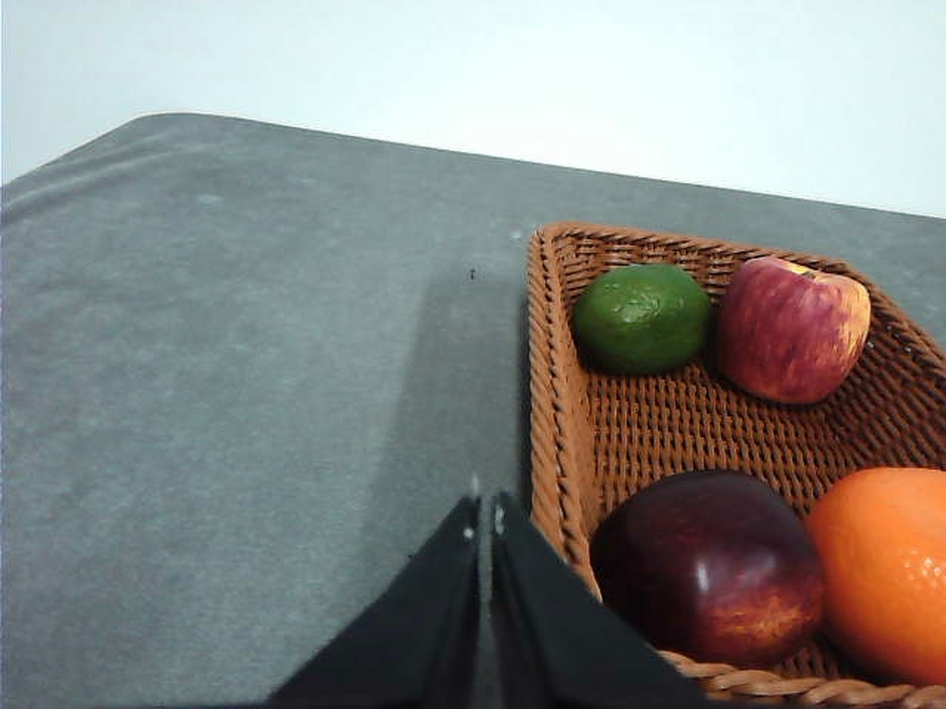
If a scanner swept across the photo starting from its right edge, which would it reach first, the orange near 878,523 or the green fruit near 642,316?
the orange
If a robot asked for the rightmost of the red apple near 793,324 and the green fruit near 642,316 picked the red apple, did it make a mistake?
no
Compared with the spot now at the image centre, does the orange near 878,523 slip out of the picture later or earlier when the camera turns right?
later
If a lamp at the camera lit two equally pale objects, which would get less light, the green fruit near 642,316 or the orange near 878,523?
the green fruit
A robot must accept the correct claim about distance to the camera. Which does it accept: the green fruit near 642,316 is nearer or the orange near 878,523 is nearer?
the orange is nearer
